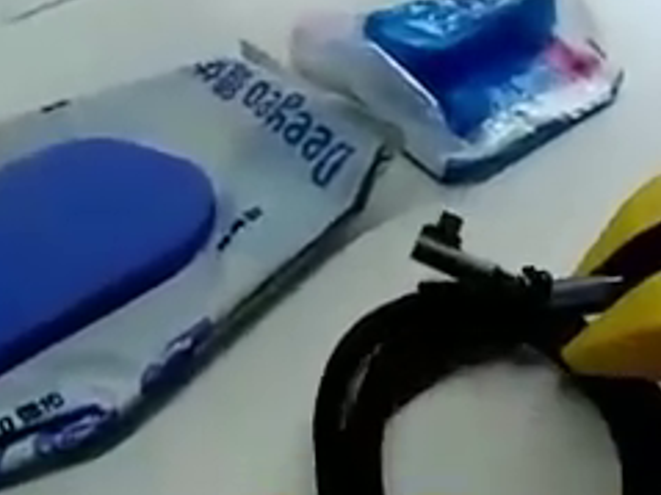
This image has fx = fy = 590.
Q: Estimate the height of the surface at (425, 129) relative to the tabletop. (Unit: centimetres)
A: 1.5
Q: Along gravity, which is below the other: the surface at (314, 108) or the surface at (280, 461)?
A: surface at (280, 461)
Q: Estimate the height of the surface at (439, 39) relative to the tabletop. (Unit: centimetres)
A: 2.9
